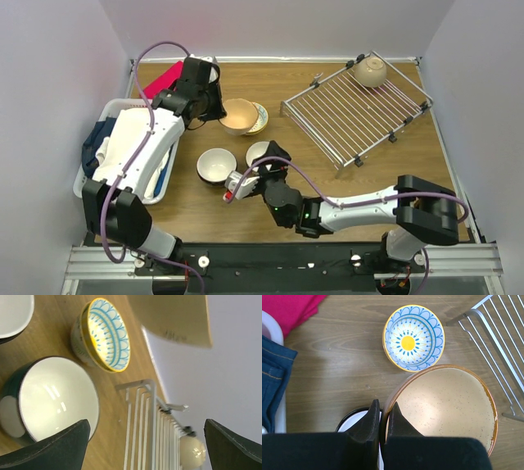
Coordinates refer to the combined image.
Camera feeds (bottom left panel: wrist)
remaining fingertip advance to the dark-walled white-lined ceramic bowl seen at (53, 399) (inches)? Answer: 3.3 in.
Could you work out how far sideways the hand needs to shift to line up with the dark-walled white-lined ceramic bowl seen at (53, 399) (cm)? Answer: Left: 12.3 cm.
